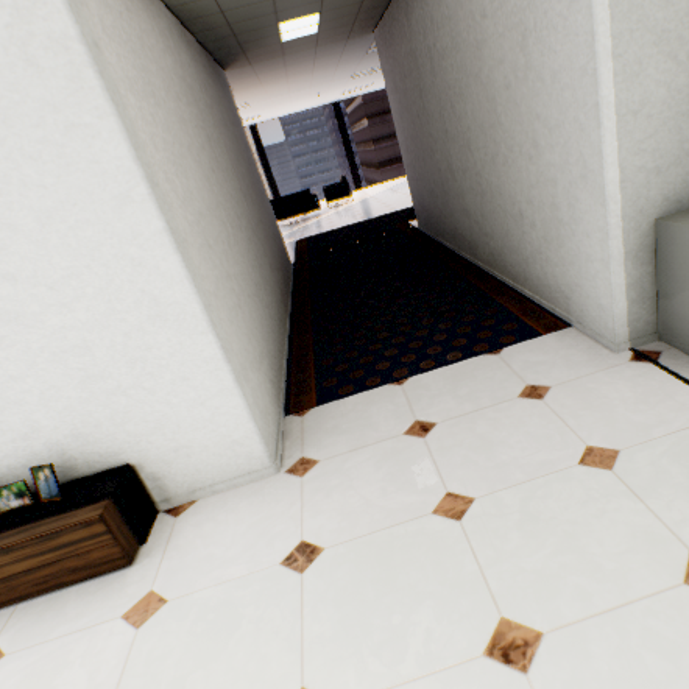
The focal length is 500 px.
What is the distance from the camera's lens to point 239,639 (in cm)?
201

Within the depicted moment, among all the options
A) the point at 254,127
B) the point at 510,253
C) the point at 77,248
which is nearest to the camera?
the point at 77,248

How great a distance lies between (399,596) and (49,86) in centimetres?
257

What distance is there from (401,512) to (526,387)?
48.7 inches

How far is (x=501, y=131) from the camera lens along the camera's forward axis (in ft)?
13.1

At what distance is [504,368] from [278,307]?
9.00 ft

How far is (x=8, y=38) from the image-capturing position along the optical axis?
2.27 meters

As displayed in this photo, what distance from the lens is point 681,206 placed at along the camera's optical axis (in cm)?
280

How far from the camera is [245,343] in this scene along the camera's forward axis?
131 inches

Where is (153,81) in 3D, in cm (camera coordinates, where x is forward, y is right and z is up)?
(322, -111, 155)

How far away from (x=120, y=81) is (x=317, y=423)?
2177 mm

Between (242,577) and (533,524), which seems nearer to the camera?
(533,524)

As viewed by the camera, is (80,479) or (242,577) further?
(80,479)

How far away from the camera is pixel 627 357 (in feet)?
9.86

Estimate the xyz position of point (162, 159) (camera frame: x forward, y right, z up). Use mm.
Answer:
(2845, -941, 968)

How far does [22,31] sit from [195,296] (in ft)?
4.01

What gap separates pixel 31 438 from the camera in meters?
2.87

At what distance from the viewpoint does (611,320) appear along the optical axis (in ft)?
10.0

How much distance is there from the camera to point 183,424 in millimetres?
2905

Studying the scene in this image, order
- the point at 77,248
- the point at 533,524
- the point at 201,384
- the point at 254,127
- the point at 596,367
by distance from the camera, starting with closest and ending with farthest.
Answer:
the point at 533,524 < the point at 77,248 < the point at 201,384 < the point at 596,367 < the point at 254,127

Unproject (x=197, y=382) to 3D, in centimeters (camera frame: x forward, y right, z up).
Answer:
(283, -78, -22)

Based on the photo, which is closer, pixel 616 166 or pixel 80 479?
pixel 616 166

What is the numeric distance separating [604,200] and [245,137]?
6.16 m
